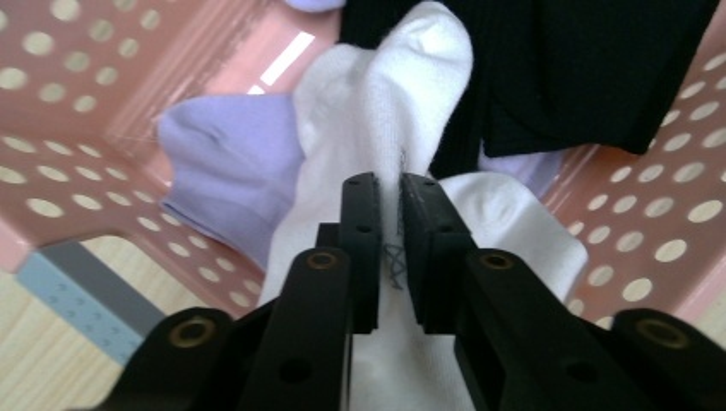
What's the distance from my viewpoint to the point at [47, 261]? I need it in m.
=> Close to 0.097 m.
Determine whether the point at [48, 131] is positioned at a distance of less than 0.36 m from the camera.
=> yes
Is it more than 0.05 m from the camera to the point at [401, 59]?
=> yes
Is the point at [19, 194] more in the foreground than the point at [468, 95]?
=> yes
